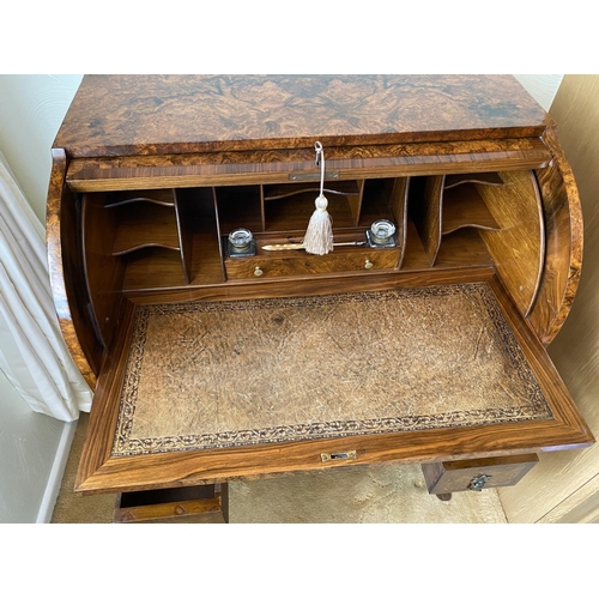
The camera sees the drawer front seen at (310, 264) at a depth of 4.4 feet.
The distance between the lens and pixel (109, 114) is 3.9 feet.
From the viewpoint of this photo, the key tassel seen at (320, 217) is 4.0 feet away.
The distance from the camera to pixel (477, 83) comes out to 4.2 feet.
In this image, pixel (389, 514) is behind pixel (389, 298) by roughly 1.3 feet.
The estimated distance from the key tassel seen at (320, 217) to pixel (477, 83) is 1.2 feet.
From pixel (389, 298) to the drawer front seen at (310, 264) it is 0.5 feet.
